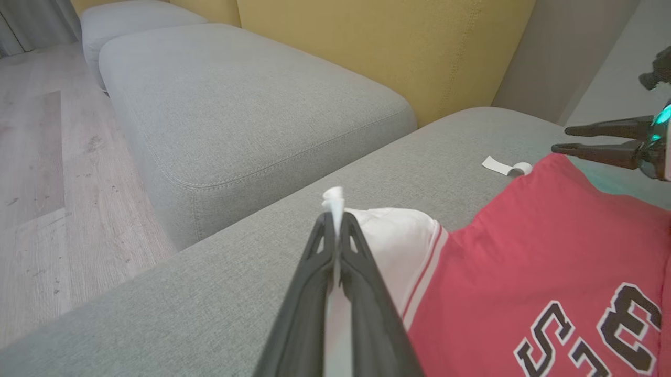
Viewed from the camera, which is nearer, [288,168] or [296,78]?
[288,168]

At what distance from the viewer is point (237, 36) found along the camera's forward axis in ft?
2.96

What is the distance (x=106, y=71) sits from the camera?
77.8 centimetres

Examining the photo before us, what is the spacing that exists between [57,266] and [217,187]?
0.63 meters

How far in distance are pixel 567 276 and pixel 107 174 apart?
1215 mm

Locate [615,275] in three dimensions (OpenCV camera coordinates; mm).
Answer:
(252, 68, 217)

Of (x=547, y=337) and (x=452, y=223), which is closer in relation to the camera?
(x=547, y=337)

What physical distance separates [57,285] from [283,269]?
29.18 inches

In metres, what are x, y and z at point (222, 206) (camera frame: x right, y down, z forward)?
(-0.167, 0.010, 0.376)

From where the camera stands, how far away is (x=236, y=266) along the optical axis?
23.0 cm

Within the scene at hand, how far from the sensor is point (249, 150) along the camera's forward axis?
40.8 cm

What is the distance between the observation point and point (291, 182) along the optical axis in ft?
1.41

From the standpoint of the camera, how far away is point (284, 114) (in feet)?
1.55

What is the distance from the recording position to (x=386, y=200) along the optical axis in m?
0.29

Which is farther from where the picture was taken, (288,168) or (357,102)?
(357,102)

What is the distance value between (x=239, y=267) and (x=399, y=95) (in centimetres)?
56.3

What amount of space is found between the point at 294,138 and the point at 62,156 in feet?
3.65

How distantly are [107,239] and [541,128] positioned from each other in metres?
1.06

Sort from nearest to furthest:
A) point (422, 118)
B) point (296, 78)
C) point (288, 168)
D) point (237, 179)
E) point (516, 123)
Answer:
point (237, 179) < point (288, 168) < point (516, 123) < point (296, 78) < point (422, 118)

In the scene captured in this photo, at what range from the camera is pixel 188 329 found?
187 mm

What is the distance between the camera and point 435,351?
0.17 meters

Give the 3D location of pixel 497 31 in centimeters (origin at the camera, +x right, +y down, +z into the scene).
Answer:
(36.0, -37.6, 55.0)

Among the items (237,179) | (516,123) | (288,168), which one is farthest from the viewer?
(516,123)
